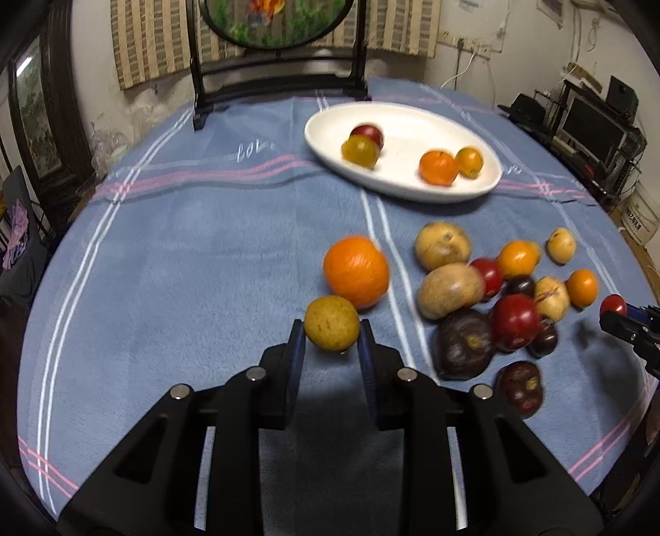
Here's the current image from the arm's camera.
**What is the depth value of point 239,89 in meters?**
0.410 metres.

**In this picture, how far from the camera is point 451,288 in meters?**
0.137 metres.

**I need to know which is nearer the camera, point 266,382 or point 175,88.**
Point 266,382.

